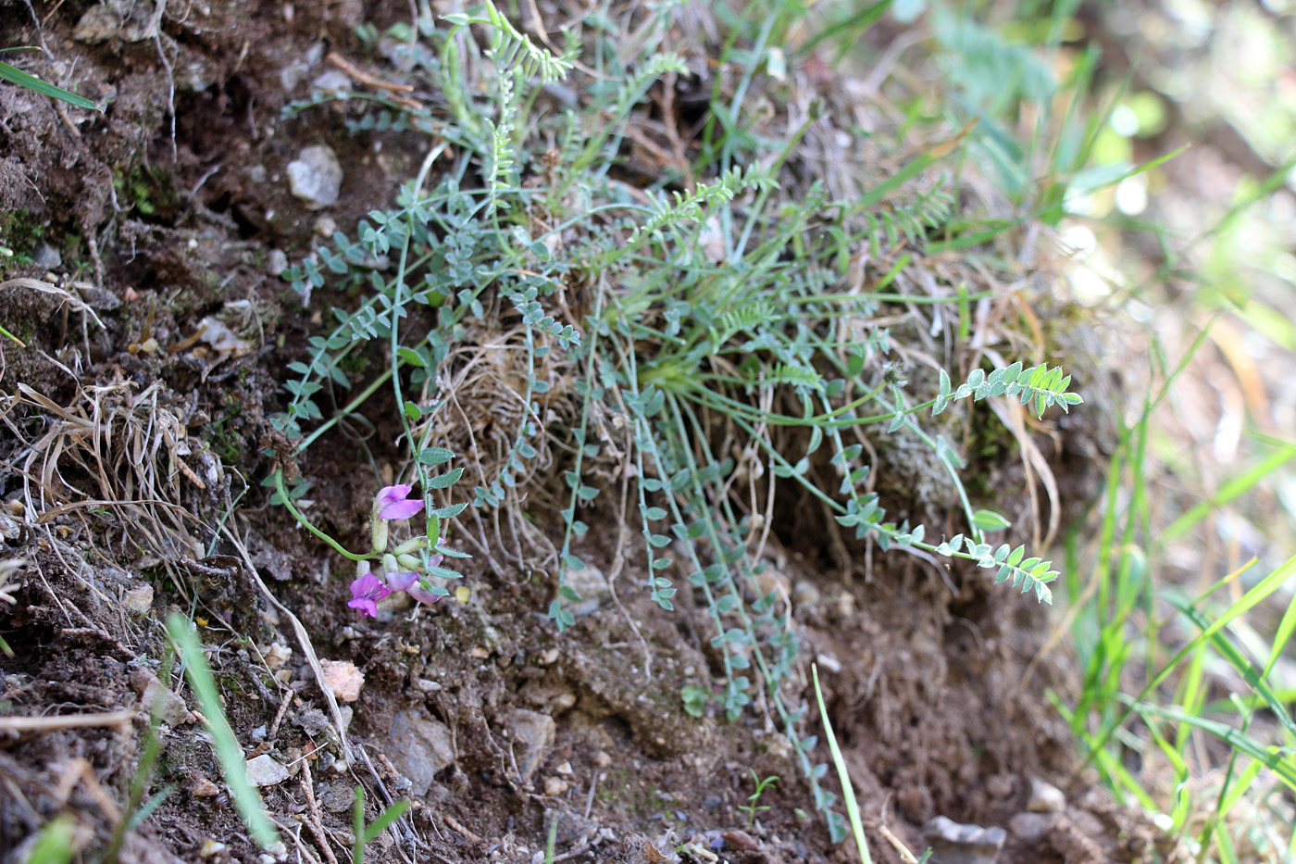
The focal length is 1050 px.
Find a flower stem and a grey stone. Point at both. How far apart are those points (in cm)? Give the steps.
Flower stem: pixel (307, 523), depth ≈ 27.5 cm
Grey stone: pixel (420, 749), depth ≈ 29.3 cm
Gap across the image ≈ 7.0 cm
Depth gap = 29.3 − 27.5 = 1.8 cm
Straight-line distance = √(gap across the image² + depth gap²) = √(7.0² + 1.8²) = 7.2 cm
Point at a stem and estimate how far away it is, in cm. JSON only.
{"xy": [347, 408], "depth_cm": 31.7}
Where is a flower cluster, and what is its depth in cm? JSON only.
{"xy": [392, 558], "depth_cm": 27.7}
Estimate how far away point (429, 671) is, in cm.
30.4
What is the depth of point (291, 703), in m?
0.28
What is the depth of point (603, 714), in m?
0.33
